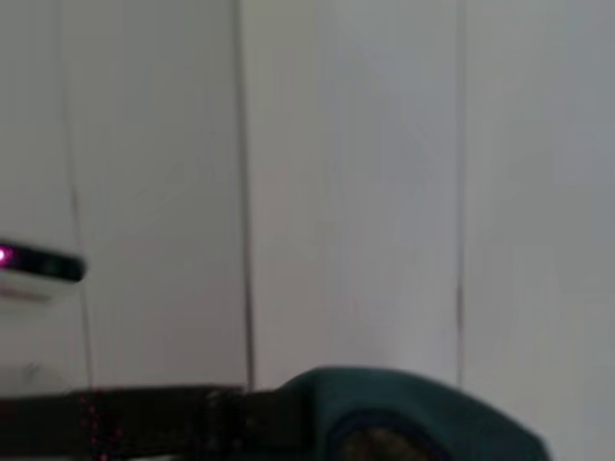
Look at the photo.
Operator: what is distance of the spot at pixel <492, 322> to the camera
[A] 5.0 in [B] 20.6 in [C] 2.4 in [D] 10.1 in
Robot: [B]
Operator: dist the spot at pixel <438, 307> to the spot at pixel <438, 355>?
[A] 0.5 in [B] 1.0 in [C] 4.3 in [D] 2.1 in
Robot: [D]
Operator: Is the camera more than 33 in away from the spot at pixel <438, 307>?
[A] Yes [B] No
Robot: [B]
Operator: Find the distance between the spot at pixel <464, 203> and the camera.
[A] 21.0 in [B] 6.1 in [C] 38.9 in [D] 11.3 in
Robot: [A]
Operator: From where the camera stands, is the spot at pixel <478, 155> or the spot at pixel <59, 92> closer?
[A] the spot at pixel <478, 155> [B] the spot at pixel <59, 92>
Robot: [A]
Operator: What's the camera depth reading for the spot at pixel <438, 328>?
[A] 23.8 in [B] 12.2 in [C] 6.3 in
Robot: [A]
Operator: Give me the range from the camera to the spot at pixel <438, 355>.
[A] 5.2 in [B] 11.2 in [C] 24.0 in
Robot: [C]
